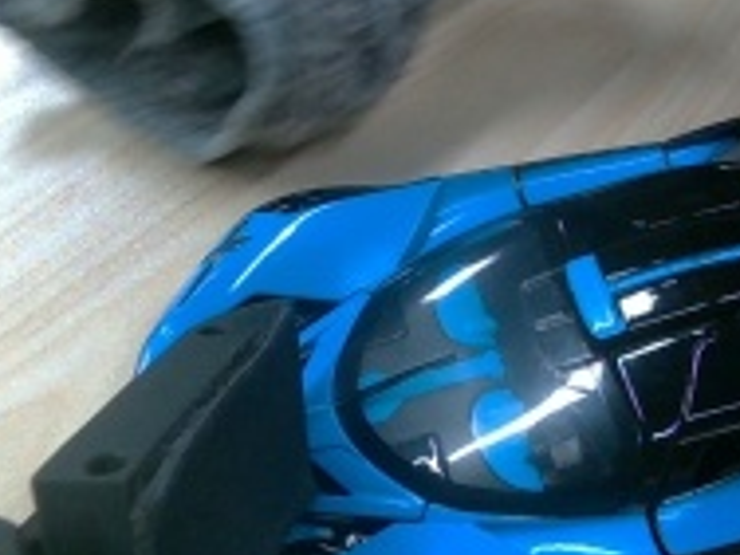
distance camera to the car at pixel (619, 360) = 97 mm
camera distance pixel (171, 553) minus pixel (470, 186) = -58 mm
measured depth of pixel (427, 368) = 108 mm
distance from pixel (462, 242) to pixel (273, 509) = 48 mm
